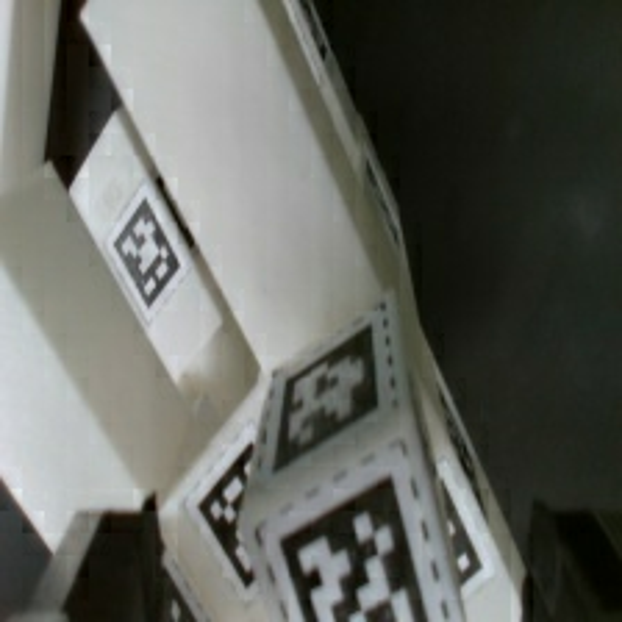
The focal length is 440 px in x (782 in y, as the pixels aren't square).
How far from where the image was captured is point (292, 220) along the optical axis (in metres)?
0.091

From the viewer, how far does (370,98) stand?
0.191 metres

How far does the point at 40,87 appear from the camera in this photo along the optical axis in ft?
0.558

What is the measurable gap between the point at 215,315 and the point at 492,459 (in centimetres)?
14.8

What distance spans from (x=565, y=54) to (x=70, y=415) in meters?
0.195

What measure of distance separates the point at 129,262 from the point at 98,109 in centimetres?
4.8

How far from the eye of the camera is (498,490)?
23.0 cm

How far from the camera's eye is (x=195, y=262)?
0.542 ft

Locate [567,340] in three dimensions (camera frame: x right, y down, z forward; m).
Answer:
(0.120, 0.009, 0.210)

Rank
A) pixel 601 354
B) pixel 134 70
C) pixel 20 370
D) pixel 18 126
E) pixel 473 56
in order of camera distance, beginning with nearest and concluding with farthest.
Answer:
pixel 134 70
pixel 20 370
pixel 18 126
pixel 473 56
pixel 601 354

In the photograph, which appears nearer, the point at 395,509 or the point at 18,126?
the point at 395,509

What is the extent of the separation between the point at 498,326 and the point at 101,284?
0.172 m

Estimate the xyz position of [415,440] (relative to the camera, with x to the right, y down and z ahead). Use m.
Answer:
(0.014, 0.011, 0.063)

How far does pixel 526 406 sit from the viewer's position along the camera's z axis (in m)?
0.219

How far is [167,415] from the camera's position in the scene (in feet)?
0.422

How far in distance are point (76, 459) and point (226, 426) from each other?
4.0 cm

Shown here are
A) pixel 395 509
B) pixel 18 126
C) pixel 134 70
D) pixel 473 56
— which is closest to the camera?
pixel 395 509

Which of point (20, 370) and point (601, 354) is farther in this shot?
point (601, 354)

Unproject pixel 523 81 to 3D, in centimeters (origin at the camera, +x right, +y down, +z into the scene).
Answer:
(8.8, -5.3, 18.7)

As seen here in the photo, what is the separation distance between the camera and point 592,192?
0.638 ft

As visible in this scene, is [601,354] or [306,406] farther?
[601,354]

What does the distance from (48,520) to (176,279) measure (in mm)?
64

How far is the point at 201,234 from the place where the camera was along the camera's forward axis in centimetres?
9.2
